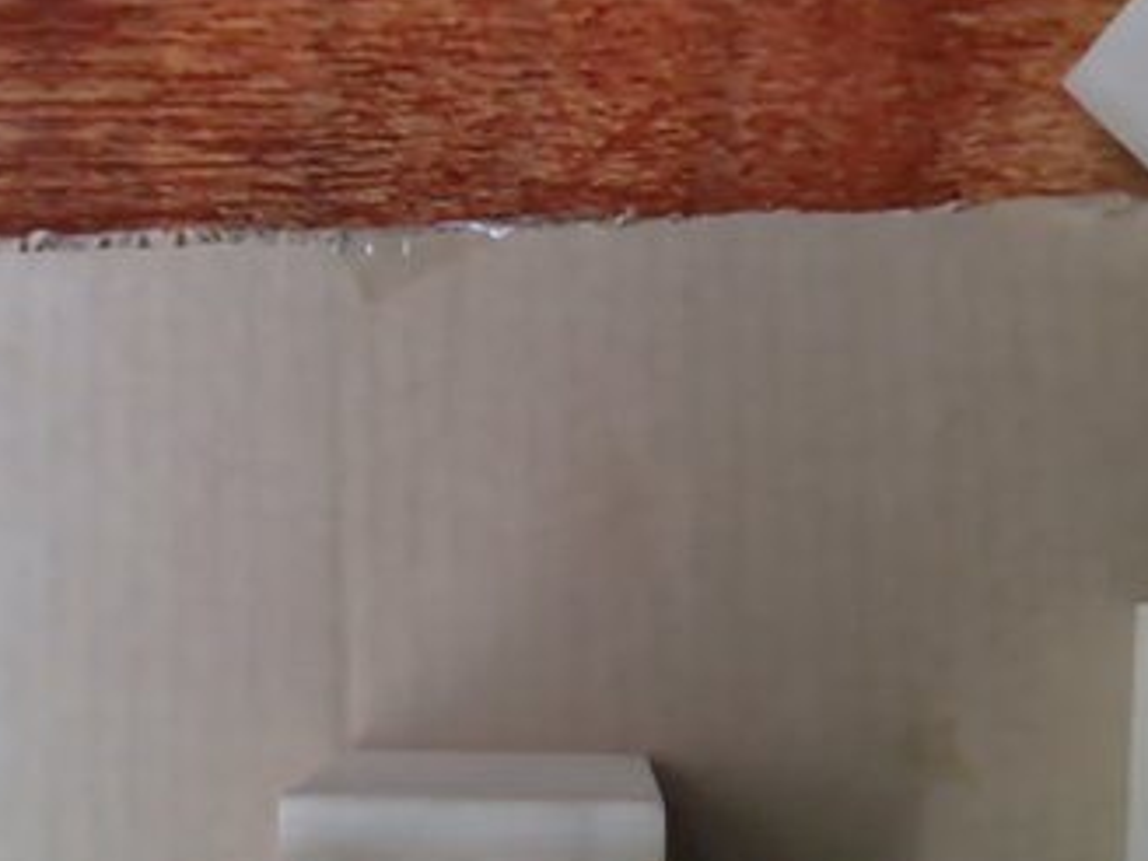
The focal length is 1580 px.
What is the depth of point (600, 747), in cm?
30.5
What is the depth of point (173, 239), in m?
0.318
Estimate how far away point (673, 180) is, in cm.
31.9
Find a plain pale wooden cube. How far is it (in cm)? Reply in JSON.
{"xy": [460, 848], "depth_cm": 24.5}
